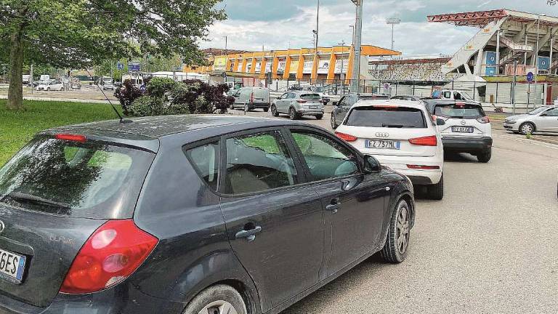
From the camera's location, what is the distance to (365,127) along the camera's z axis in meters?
8.23

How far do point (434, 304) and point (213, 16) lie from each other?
696 inches

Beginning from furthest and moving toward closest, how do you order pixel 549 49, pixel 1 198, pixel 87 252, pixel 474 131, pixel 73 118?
pixel 549 49 → pixel 73 118 → pixel 474 131 → pixel 1 198 → pixel 87 252

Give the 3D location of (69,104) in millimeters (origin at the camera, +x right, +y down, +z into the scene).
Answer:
(-11508, -2892, 27562)

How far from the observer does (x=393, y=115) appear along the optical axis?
27.0 feet

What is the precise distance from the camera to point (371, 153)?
8.11 meters

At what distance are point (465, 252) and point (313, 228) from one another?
270 cm

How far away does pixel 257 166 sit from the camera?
136 inches

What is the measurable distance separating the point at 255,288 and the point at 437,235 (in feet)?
12.5

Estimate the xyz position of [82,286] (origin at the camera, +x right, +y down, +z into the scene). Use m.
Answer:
(-0.93, 0.61, 2.38)

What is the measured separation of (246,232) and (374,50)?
76153 millimetres

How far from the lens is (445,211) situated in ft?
25.0

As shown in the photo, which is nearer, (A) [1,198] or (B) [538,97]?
(A) [1,198]

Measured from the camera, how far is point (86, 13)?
15242 millimetres

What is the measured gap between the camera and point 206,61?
2156 cm

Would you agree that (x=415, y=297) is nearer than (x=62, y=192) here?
No

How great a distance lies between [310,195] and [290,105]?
26.2 metres

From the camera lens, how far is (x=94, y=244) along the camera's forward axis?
7.88ft

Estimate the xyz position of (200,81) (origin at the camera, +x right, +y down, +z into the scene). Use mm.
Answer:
(-2402, -2312, 15438)

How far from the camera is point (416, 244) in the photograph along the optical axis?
587cm

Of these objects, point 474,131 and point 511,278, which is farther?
point 474,131

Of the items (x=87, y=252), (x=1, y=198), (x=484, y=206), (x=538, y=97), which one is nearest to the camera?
(x=87, y=252)

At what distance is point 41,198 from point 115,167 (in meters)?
0.44
